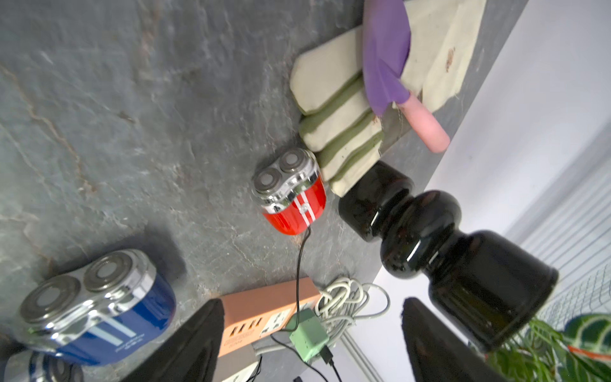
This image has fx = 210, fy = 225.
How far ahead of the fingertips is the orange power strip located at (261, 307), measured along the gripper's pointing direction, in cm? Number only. 9.0
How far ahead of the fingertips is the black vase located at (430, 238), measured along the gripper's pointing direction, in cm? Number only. 9.8
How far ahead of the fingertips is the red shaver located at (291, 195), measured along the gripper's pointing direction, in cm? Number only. 7.3
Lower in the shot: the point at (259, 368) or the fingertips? the point at (259, 368)
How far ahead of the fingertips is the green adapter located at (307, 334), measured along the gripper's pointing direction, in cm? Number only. 10.0
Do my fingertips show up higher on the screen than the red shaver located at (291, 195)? no
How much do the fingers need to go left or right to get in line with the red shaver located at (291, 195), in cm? 1.2 to the left
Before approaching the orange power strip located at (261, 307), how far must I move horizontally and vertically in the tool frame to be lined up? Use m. 0.050 to the left / 0.124 down
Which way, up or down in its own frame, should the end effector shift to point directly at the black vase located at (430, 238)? down
